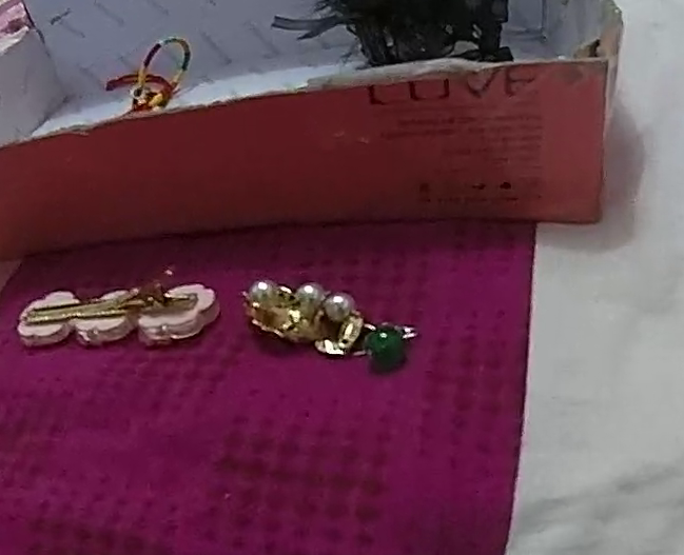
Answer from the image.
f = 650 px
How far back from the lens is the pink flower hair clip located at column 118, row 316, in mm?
166 mm
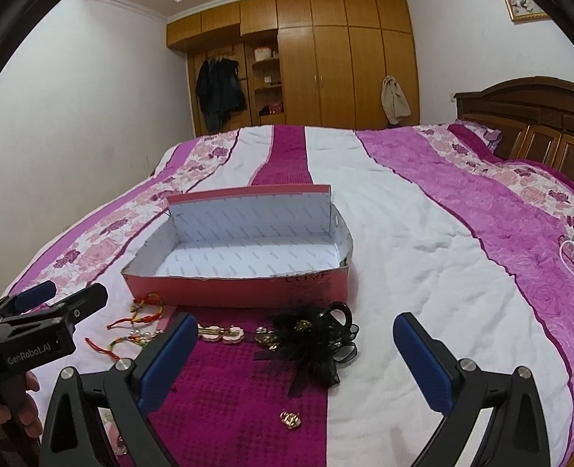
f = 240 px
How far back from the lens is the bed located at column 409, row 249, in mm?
305 mm
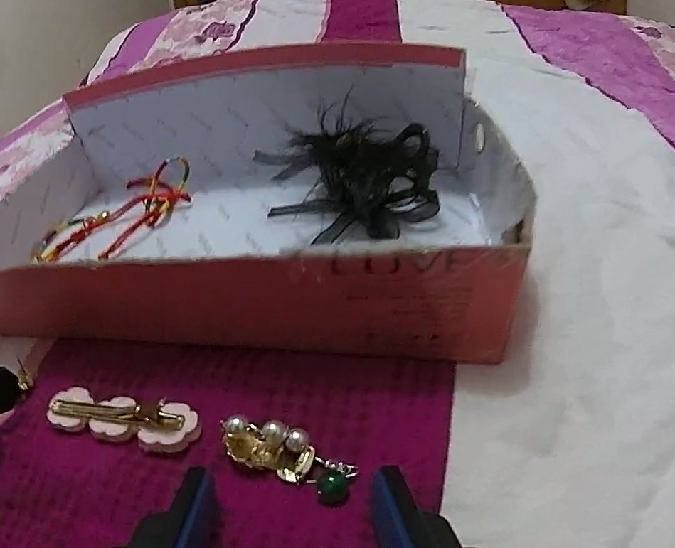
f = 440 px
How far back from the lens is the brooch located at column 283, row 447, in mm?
122 mm
